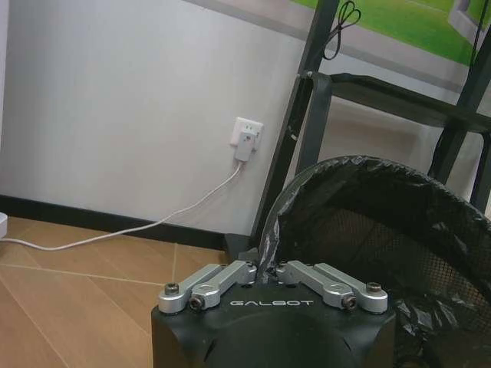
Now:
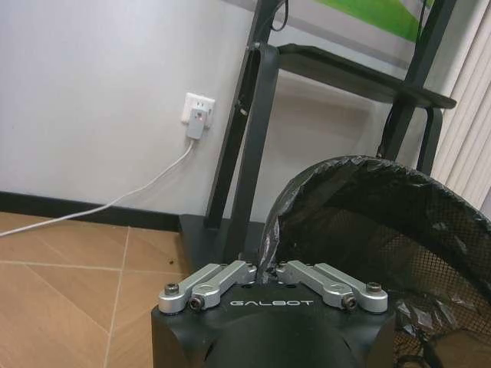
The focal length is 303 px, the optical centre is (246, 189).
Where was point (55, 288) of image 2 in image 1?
[113, 300]
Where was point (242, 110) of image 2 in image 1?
[292, 135]
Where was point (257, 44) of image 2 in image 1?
[309, 73]
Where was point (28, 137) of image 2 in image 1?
[92, 157]
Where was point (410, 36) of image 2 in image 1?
[462, 60]
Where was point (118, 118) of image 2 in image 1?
[173, 141]
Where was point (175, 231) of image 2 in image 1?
[220, 250]
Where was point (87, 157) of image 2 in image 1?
[142, 176]
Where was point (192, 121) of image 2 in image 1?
[241, 144]
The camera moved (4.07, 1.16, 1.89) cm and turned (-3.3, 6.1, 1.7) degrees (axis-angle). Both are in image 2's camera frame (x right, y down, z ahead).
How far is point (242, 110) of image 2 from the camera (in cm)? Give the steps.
In image 1: (292, 135)
Lens distortion: small
With the camera's turn undone = (292, 135) rotated by (3.3, -6.1, -1.7) degrees = (258, 117)
Shift in x = 258 - 242 = 16 px
Pixels from centre = 258 - 246 = 12 px
Depth = (focal length · move right - pixels from centre · move ahead) / shift = (303 · 4.07 - 12 · 1.89) / 16 = (1233.21 - 22.68) / 16 = 1210.53 / 16 = 75.7 cm
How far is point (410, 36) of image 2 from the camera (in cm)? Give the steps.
In image 1: (462, 60)
Lens distortion: small
With the camera's turn undone = (462, 60) rotated by (3.3, -6.1, -1.7) degrees = (418, 43)
Shift in x = 418 - 410 = 8 px, too small to triangulate
Estimated depth ≈ 98.9 cm
